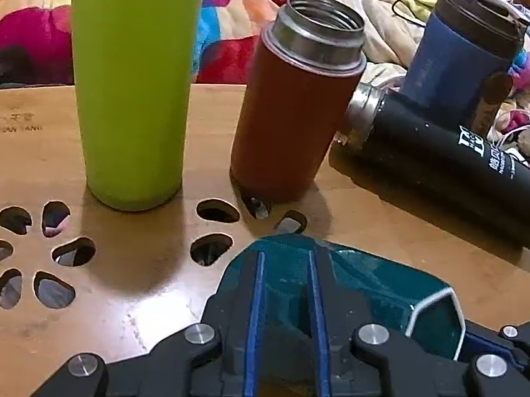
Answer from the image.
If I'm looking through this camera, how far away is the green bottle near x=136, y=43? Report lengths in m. I'd estimate 0.146 m.
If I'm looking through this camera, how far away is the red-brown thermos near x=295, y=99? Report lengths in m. I'd estimate 0.196 m.
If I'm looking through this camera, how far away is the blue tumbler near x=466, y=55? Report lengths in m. I'd estimate 0.264 m.
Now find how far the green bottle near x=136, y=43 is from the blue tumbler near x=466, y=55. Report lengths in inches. The distance is about 9.2 in.
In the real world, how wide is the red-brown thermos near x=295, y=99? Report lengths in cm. I'd put it at 5.8 cm.
